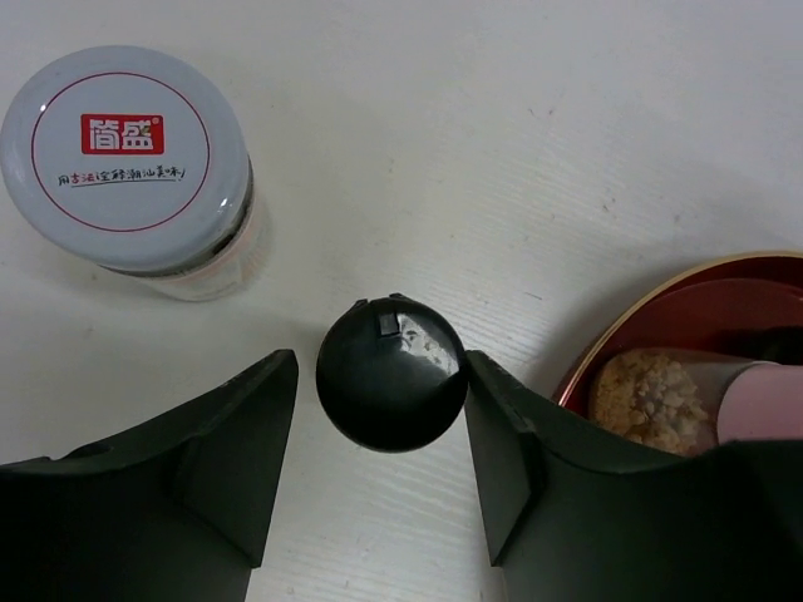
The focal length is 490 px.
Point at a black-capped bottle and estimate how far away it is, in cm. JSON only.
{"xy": [392, 373], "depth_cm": 12.5}
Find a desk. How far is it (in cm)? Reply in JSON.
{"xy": [565, 126], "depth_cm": 26.1}
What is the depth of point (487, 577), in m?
0.232
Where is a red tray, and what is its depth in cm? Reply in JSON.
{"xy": [665, 307], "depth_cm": 25.5}
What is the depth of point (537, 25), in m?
0.263
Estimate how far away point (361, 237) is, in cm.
23.6
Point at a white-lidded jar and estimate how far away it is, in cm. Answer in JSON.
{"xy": [126, 157], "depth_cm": 13.0}
